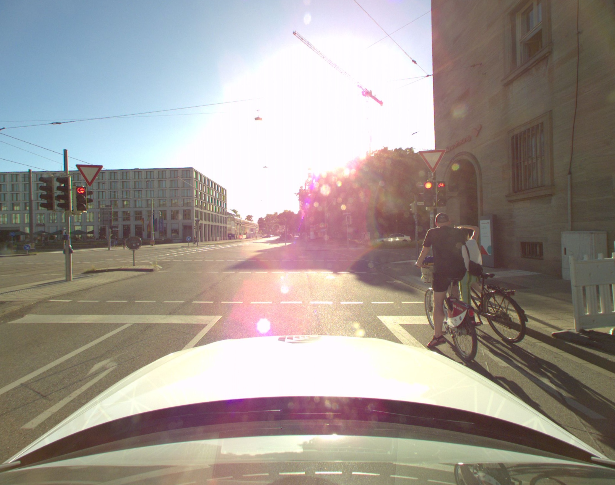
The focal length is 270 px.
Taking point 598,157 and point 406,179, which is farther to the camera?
point 406,179

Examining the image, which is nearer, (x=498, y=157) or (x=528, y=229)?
(x=528, y=229)

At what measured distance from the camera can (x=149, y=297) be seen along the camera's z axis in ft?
21.9

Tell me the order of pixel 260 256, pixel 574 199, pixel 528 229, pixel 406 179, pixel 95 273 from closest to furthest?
pixel 574 199, pixel 528 229, pixel 95 273, pixel 260 256, pixel 406 179

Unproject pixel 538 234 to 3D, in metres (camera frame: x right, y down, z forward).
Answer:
(7.15, -0.27, 8.68)

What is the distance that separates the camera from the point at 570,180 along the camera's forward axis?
25.0 feet

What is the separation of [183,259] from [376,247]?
16114 mm

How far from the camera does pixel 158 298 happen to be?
664 cm

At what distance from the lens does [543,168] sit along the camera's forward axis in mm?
8408

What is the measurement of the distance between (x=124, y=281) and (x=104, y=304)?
3.23 meters

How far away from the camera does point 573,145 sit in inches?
295

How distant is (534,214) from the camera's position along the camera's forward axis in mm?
8773

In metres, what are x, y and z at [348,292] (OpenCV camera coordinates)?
(1.07, 1.33, 7.34)

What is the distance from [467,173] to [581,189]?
6.99m

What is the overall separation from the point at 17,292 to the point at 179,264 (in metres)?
7.49

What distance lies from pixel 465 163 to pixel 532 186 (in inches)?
169

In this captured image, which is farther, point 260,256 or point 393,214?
point 393,214

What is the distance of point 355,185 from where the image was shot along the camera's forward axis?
141 feet

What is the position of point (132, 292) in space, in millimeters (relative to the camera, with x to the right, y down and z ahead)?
(-4869, 1362, 7255)

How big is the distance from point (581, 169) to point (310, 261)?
37.2 feet

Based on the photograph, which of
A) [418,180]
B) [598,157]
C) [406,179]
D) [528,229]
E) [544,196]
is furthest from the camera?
[418,180]

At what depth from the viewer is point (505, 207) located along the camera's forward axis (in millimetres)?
9915

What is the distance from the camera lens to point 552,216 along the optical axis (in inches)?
323
